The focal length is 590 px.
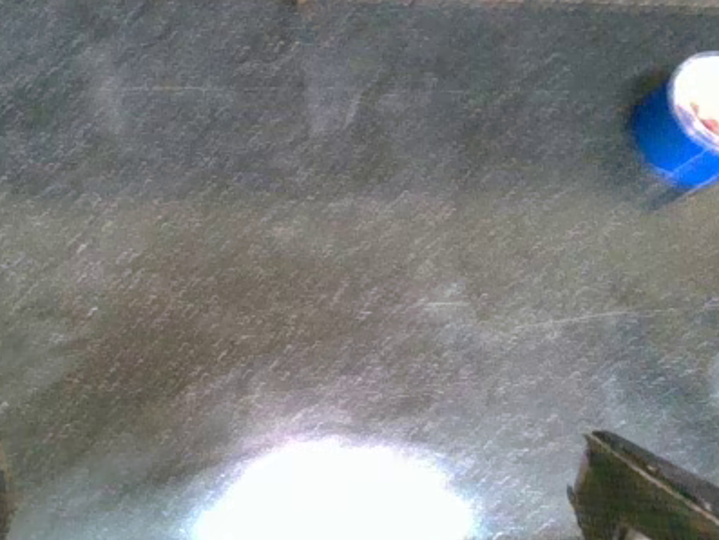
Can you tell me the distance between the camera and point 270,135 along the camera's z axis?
427mm

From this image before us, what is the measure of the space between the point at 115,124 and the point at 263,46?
13.5cm

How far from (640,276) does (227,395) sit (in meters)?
0.314

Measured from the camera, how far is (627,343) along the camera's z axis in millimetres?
439

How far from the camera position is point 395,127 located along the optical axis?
45.7 centimetres

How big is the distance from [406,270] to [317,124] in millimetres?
130

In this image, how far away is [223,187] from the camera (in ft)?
1.320

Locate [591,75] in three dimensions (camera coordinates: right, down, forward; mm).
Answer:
(195, -167, 527)

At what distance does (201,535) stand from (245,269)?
0.163m

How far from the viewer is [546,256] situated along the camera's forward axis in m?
0.448

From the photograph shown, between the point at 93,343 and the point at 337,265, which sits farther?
the point at 337,265

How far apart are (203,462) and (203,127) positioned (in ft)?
0.761

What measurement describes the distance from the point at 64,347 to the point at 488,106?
366 mm

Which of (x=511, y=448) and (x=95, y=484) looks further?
(x=511, y=448)

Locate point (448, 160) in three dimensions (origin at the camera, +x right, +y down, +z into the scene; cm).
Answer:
(6.6, -8.4, 45.8)

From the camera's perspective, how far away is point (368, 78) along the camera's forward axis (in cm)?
46.8

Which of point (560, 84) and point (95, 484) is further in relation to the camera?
point (560, 84)

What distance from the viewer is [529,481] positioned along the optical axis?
0.383m

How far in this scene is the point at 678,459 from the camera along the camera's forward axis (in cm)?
41.5

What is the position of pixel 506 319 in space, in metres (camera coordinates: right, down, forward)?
(0.099, 0.034, 0.420)

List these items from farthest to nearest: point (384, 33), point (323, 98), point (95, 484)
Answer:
point (384, 33) > point (323, 98) > point (95, 484)

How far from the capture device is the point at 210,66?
436 millimetres

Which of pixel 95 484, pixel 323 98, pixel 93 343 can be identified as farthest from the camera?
pixel 323 98
